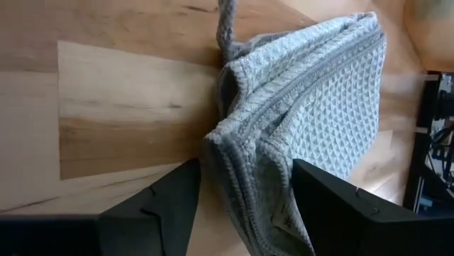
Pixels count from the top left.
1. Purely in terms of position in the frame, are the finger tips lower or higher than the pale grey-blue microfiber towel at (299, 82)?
lower
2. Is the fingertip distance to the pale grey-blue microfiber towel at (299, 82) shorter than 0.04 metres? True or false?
false
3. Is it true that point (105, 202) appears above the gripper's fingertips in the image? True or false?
false
